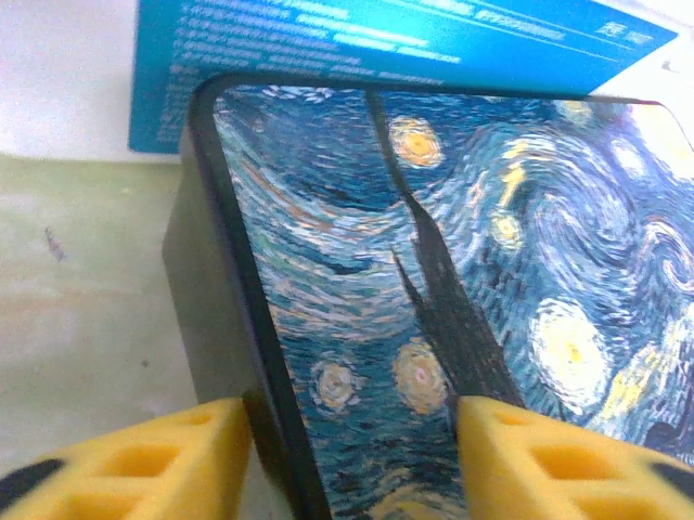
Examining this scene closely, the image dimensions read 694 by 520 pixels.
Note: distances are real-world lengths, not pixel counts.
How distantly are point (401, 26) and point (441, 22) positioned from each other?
1.2 centimetres

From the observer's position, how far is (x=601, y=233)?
14.4 centimetres

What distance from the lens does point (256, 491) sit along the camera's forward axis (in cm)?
9.4

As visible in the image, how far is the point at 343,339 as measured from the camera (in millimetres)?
88

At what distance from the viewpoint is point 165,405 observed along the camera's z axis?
0.470 feet

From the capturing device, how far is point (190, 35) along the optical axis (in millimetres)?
108

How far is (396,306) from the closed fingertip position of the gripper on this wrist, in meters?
0.022

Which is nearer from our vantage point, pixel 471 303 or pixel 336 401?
pixel 336 401

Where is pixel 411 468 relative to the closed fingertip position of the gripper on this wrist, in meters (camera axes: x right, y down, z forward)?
(0.012, 0.013, -0.009)

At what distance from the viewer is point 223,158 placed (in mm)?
91

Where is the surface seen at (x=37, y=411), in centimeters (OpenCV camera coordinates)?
(-9.4, 4.6, 12.7)

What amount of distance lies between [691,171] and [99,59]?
0.768 ft

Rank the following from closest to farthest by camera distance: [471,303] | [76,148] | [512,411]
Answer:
[512,411]
[471,303]
[76,148]

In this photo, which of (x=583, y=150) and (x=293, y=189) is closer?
(x=293, y=189)

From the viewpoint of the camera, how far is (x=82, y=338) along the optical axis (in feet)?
0.455

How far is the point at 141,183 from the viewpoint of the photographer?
16.4cm

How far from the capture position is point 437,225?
0.366ft

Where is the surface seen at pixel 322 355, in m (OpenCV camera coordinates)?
(-0.005, 0.019, 0.085)

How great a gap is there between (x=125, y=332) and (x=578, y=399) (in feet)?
0.467

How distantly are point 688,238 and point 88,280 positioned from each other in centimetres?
22.7

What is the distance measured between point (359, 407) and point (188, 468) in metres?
0.034

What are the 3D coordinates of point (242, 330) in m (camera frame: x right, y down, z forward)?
(-0.020, 0.014, 0.083)

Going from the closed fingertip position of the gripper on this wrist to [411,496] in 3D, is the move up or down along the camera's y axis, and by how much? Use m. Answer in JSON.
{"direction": "down", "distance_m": 0.017}

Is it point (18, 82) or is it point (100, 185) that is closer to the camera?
point (18, 82)

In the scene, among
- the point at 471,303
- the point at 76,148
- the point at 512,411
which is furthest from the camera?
the point at 76,148

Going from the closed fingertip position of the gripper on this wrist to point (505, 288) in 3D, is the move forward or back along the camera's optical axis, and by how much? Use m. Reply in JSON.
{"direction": "forward", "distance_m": 0.019}

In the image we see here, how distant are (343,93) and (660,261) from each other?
0.432 feet
